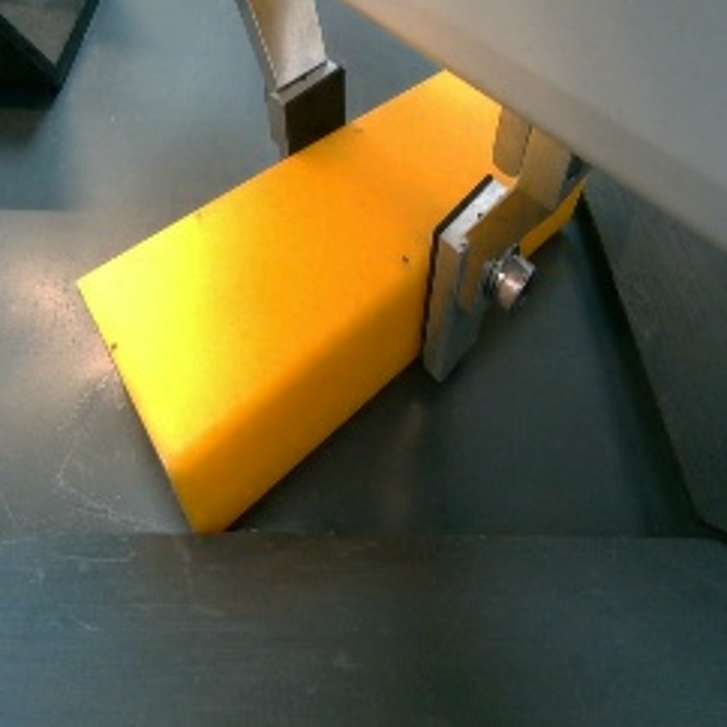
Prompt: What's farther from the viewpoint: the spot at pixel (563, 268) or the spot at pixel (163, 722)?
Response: The spot at pixel (563, 268)

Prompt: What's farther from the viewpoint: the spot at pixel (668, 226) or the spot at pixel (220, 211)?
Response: The spot at pixel (668, 226)

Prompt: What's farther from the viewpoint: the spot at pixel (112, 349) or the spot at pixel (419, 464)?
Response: The spot at pixel (419, 464)

